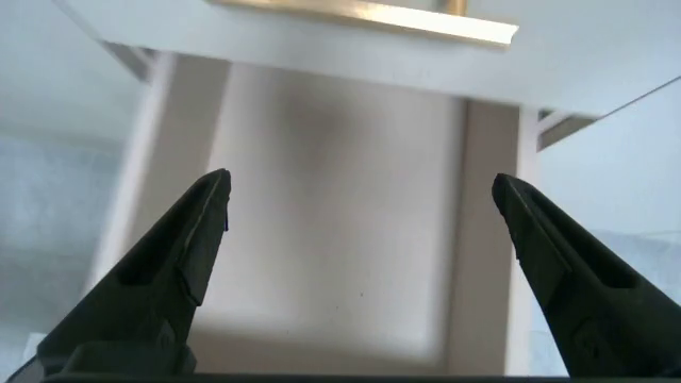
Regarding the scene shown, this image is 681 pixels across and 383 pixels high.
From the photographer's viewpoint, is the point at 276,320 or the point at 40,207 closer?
the point at 276,320

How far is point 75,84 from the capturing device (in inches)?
14.57

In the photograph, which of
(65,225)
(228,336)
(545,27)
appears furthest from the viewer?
(65,225)

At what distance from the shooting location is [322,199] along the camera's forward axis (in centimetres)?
44.2

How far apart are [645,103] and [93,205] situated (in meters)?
0.956

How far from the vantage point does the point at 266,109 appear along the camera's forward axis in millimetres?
454

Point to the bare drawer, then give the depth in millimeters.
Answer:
(341, 234), 436 millimeters

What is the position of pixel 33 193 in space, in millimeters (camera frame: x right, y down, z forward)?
(-695, 8, 791)

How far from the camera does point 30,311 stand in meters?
0.746

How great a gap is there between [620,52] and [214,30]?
0.265 meters

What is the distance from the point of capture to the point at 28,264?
2.497 feet

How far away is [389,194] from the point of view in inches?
17.48

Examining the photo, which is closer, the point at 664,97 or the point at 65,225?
the point at 664,97

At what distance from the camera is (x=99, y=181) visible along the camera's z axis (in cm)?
80.0

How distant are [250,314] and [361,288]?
136mm

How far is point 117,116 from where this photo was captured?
457mm

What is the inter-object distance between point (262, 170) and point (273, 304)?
0.166m

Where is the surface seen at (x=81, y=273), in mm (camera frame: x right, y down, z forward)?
(-564, 185, 760)
